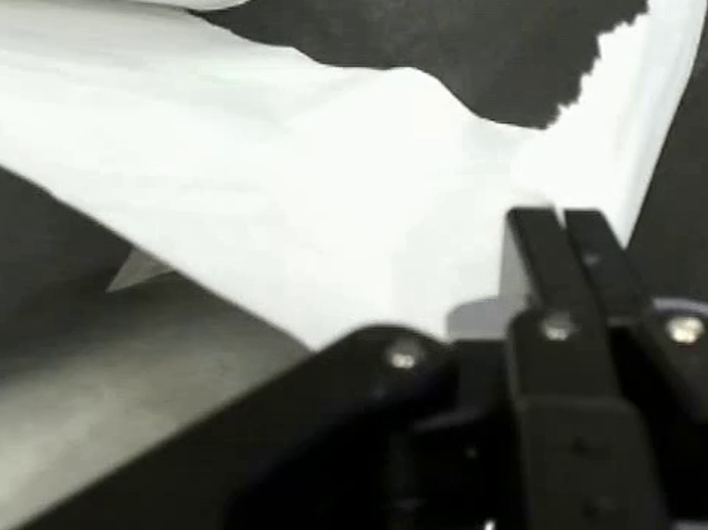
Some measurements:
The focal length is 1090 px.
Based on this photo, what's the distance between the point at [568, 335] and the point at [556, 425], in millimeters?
about 25 millimeters

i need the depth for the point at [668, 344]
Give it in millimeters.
about 126 millimeters

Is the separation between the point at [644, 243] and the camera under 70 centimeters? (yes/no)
yes

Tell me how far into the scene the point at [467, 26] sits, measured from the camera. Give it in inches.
about 13.8 inches

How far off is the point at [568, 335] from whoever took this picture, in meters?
about 0.127 meters

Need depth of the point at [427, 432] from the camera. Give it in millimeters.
about 118 millimeters

